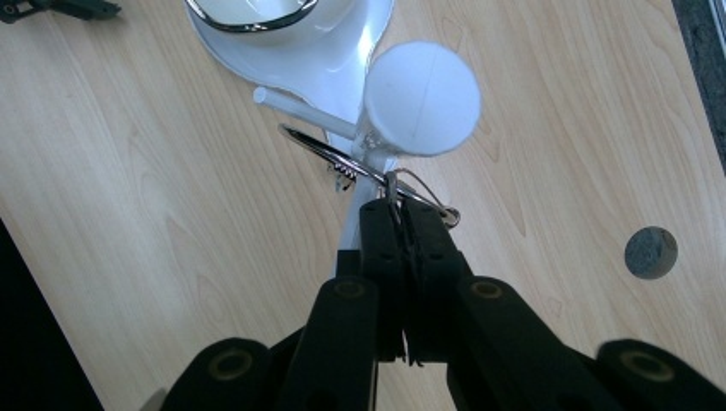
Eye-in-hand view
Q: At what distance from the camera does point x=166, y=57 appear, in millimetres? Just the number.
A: 303
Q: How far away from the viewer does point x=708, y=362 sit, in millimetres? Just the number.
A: 355
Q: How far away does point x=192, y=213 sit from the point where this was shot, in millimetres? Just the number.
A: 315
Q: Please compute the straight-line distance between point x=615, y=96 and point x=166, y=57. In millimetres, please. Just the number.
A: 382
